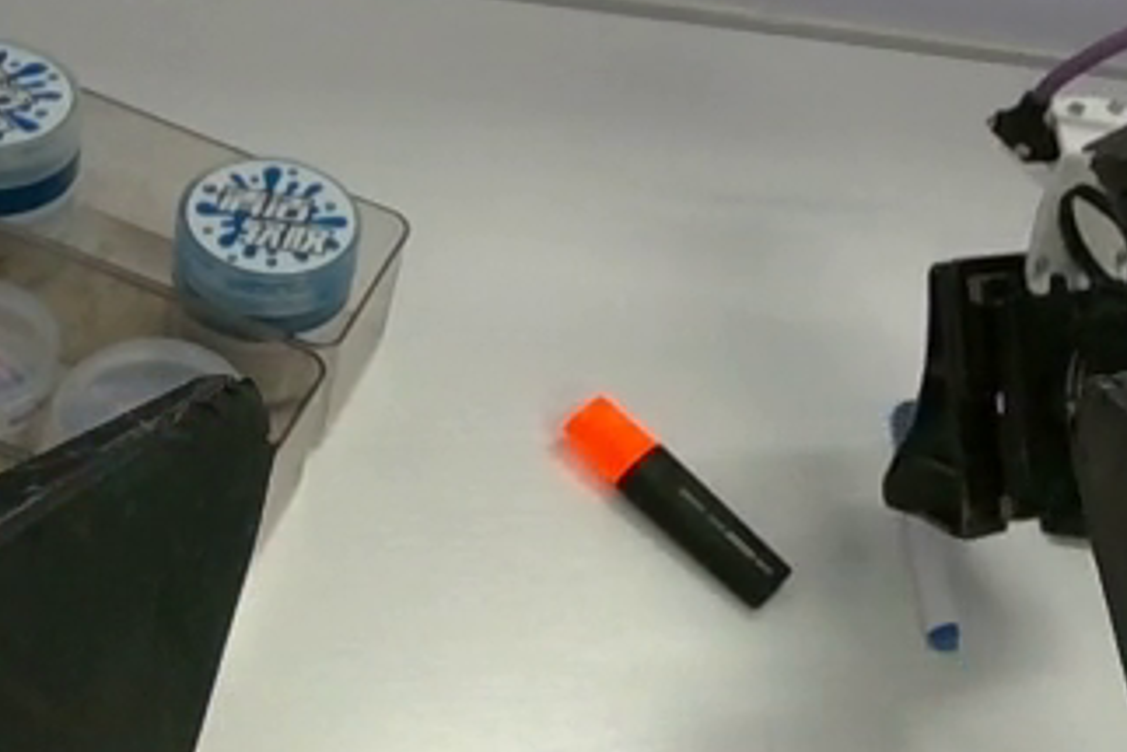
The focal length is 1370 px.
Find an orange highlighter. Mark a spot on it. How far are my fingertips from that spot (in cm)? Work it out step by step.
Where the fingertips would meet: at (666, 400), depth ≈ 14.9 cm
Orange highlighter: at (628, 459), depth ≈ 54.0 cm
Ahead = object depth − fingertip depth = 54.0 − 14.9 = 39.1 cm
Right of the fingertips ≈ -3.0 cm
Down from the fingertips ≈ 6.6 cm
Total distance = √(ahead² + right² + down²) = √(39.1² + (-3.0)² + 6.6²) = 39.8 cm
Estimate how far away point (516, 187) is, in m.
0.651
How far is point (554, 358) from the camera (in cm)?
58.3
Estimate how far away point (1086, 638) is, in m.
0.565
